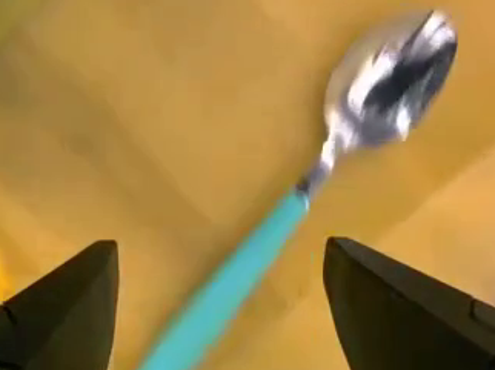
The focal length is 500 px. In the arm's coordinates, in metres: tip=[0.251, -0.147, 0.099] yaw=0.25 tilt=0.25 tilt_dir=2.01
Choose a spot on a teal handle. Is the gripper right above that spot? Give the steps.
Teal handle: pixel (229, 289)
Spot straight below the gripper: (222, 197)
Error right in the image ≈ 0.003 m
Error up in the image ≈ -0.038 m
Image right, in the arm's axes = (cos(yaw), sin(yaw)) = (cos(0.25), sin(0.25)) = (0.969, 0.247)
Image up, in the arm's axes = (-sin(yaw), cos(yaw)) = (-0.247, 0.969)
Move = error right × image right + error up × image up = 0.003 × (0.969, 0.247) + (-0.038) × (-0.247, 0.969) = (0.012, -0.036) m
New position = tip + move = (0.251, -0.147) + (0.012, -0.036) = (0.263, -0.183) m
Length of the move = √(0.012² + (-0.036)²) = 0.038 m
Lined up (within 0.02 m)? 0.038 ≥ 0.02, so no
